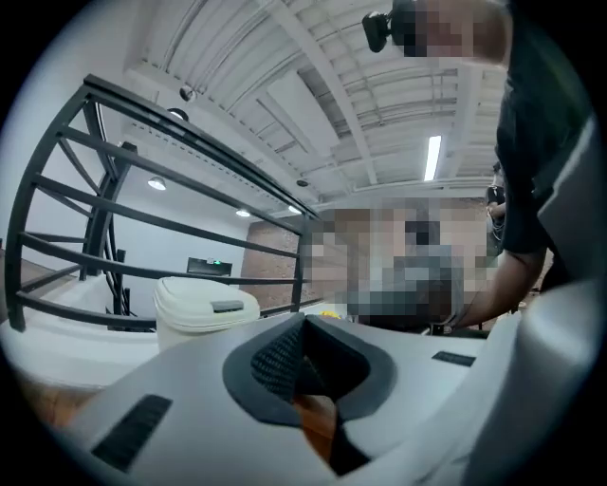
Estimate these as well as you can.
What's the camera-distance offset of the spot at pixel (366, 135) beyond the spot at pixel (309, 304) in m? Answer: Around 1.49 metres.
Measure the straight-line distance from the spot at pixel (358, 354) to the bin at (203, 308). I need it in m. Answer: Around 0.27 metres.
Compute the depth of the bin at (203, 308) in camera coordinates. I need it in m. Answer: Around 0.22 metres.
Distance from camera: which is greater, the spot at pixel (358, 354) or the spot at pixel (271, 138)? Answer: The spot at pixel (271, 138).
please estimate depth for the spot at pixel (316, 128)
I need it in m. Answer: Around 2.49 metres.
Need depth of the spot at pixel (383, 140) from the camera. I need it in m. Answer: Around 2.90 metres.
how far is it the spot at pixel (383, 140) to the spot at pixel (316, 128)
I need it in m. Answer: Around 1.81 metres.
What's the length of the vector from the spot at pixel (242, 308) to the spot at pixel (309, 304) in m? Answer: Around 1.22 metres.
